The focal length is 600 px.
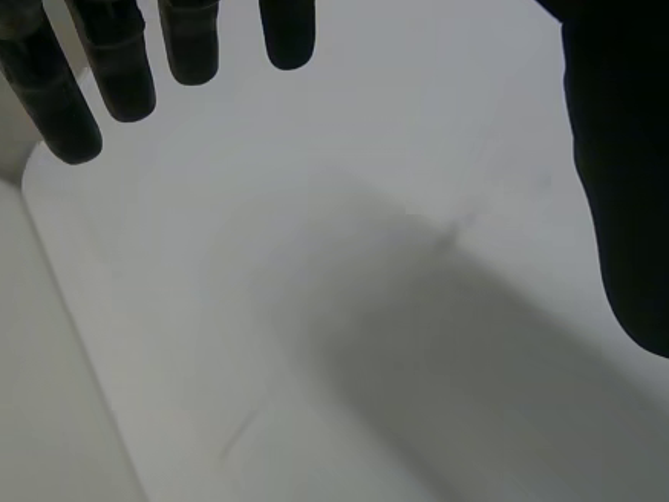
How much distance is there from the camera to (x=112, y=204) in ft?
1.855

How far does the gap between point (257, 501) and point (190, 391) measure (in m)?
0.100

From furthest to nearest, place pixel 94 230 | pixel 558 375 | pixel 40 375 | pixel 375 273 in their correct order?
pixel 94 230
pixel 40 375
pixel 375 273
pixel 558 375

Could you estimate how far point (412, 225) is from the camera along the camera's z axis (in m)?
0.334

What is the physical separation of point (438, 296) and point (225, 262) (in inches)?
6.94

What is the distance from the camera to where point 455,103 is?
1.146 ft

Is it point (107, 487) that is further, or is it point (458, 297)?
point (107, 487)

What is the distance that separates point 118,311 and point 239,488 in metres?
0.214

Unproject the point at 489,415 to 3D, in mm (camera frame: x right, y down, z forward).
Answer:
(69, 74, 268)

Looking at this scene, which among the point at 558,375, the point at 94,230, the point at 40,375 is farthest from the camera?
the point at 94,230

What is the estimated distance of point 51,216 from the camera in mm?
640

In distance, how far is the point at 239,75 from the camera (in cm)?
50.7

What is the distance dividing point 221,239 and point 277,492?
0.190 metres

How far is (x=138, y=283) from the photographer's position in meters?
0.486

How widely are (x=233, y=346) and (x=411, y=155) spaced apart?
0.537 feet

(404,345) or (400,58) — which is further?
(400,58)

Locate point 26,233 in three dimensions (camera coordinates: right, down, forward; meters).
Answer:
(-0.329, -0.019, 0.630)

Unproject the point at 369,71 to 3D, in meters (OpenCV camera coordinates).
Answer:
(0.023, -0.118, 0.405)

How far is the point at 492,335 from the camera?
0.281 metres

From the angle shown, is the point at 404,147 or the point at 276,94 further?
the point at 276,94

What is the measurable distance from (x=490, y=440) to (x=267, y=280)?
181 millimetres

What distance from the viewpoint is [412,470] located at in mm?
279

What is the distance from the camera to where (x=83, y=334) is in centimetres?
51.3
